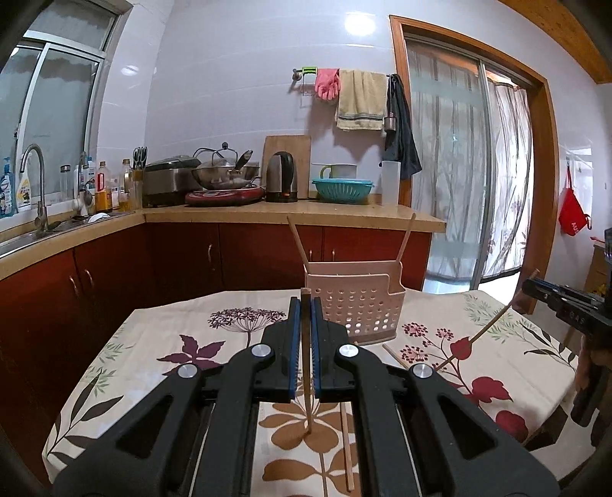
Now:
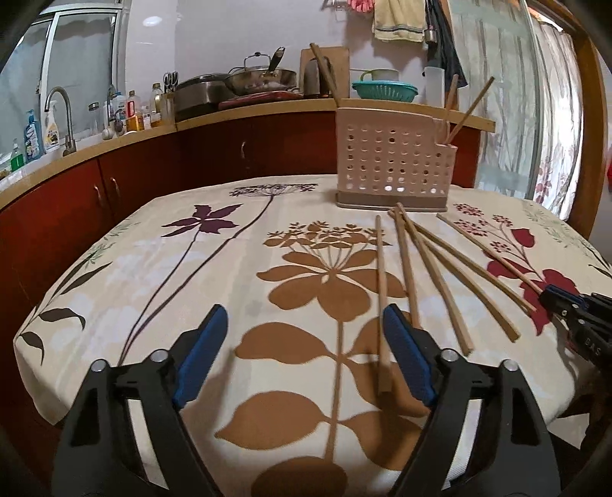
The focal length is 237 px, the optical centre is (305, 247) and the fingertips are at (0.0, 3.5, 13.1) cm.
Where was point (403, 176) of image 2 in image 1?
[360, 322]
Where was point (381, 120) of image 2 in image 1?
[343, 283]
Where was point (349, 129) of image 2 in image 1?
[316, 292]
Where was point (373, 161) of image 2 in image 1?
[336, 314]
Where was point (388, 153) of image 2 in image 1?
[348, 308]
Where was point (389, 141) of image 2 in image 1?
[350, 299]
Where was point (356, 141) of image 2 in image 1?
[322, 301]
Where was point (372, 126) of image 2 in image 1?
[336, 288]
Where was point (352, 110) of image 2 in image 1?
[319, 277]
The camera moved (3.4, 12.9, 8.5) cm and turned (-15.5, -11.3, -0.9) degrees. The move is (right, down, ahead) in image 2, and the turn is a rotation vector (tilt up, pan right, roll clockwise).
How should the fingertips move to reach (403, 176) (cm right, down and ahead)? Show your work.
In image 1: (360, 322)
Lens distortion: too large to triangulate
Depth by eye: about 30.6 cm
Right of the camera: about 14.0 cm
Down from the camera: about -10.1 cm
Offset = (right, down, depth) - fingertips = (14.0, -10.1, 30.6) - (0.0, 3.5, 13.1) = (14.0, -13.6, 17.5) cm
Between the fingers? no
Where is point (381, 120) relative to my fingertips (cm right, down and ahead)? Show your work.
In image 1: (343, 283)
Lens distortion: too large to triangulate
Depth by eye: about 26.9 cm
Right of the camera: about 10.1 cm
Down from the camera: about -16.7 cm
Offset = (right, down, depth) - fingertips = (10.1, -16.7, 26.9) - (0.0, 3.5, 13.1) = (10.1, -20.2, 13.8) cm
Between the fingers? no
